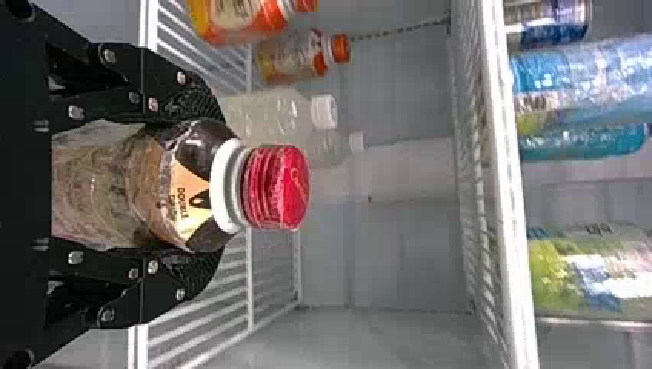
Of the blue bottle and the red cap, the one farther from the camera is the blue bottle.
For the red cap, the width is 3.1 cm.
